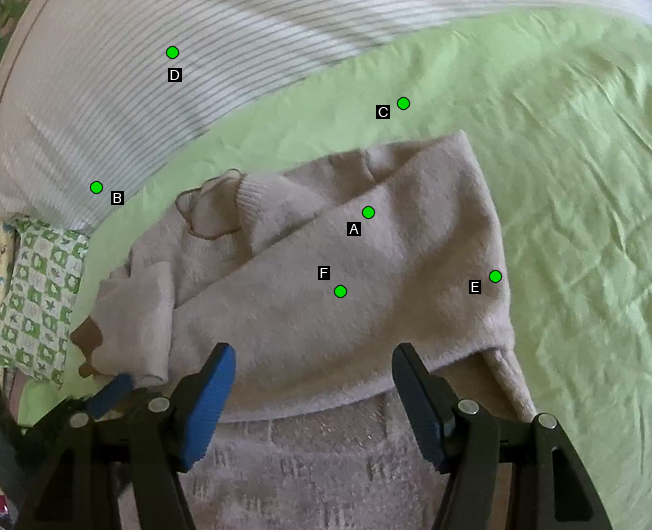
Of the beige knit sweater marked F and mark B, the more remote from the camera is mark B.
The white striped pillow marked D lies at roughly 22.9 centimetres from the camera.
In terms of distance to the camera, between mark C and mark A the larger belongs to mark C.
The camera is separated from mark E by 15.0 centimetres.
